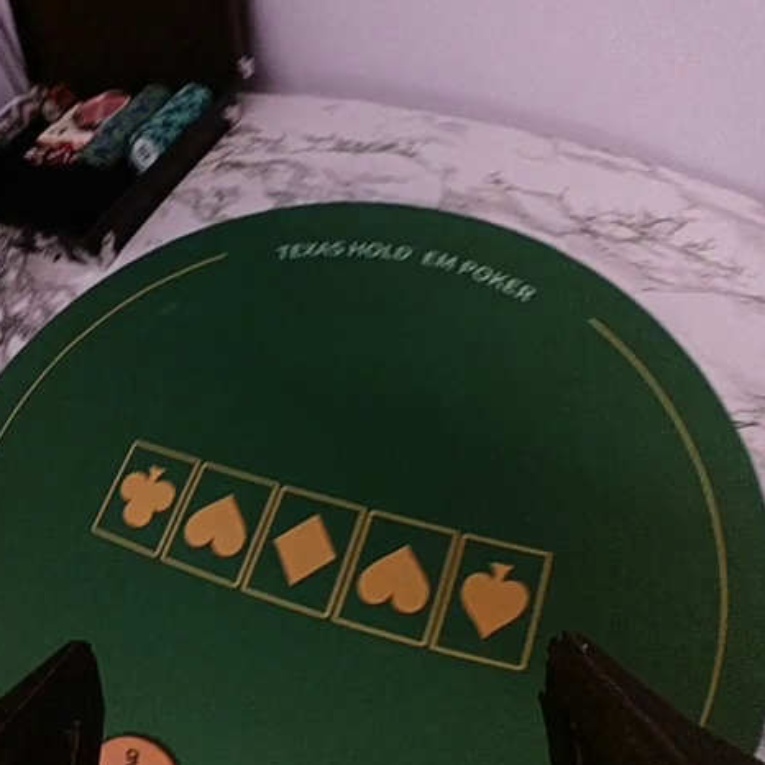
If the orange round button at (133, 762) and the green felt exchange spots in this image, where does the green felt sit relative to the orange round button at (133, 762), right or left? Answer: Left.
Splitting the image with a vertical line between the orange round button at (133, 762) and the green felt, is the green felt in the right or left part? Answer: Right.
